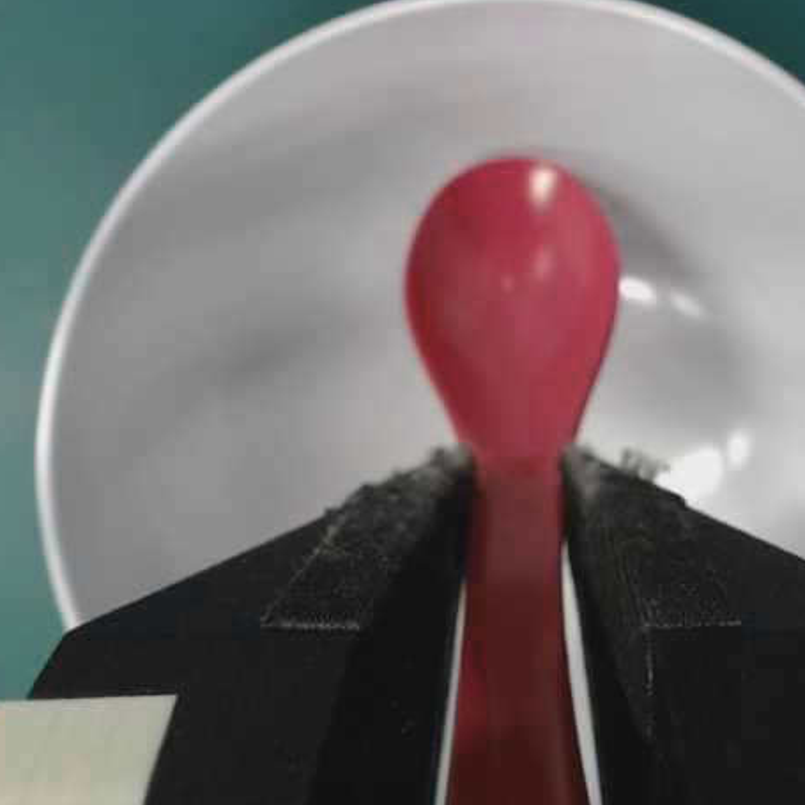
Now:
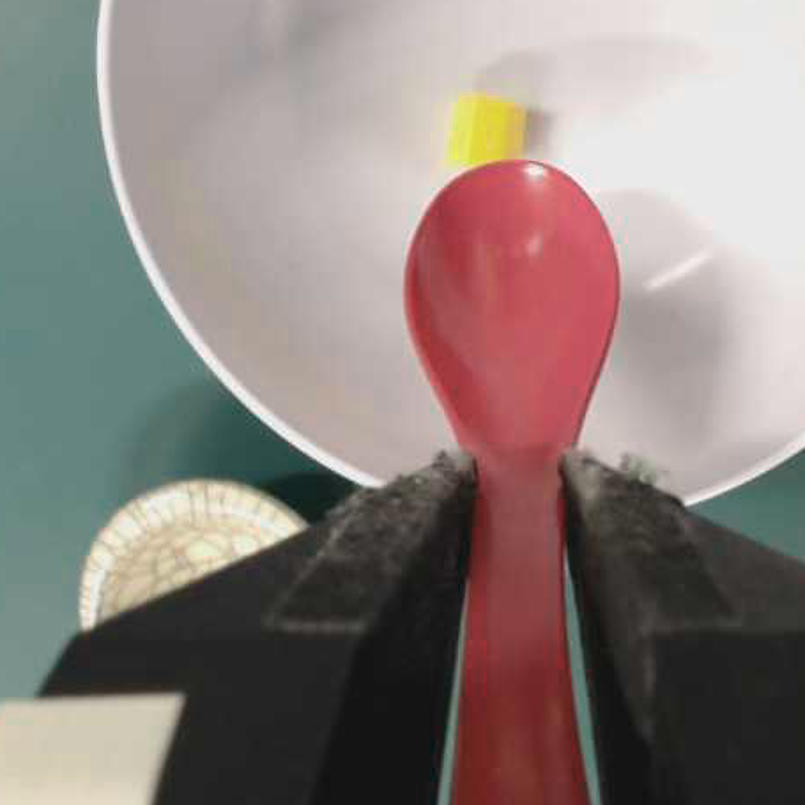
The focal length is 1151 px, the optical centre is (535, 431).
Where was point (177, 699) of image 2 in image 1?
on the gripper
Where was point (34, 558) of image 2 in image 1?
out of view
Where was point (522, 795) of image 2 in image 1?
moved
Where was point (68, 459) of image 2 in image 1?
out of view
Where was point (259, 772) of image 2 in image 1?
on the gripper
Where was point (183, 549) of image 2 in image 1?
out of view
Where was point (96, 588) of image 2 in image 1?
out of view
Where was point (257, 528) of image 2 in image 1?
out of view
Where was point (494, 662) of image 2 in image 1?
moved
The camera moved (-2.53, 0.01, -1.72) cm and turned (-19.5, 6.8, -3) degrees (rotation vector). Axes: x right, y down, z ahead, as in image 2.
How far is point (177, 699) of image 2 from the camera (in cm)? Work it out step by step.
In image 1: it moves with the camera, so can't triangulate
Estimated depth ≈ 7.7 cm
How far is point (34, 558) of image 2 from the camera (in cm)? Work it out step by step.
In image 1: out of view, so can't triangulate
Estimated depth ≈ 28.1 cm
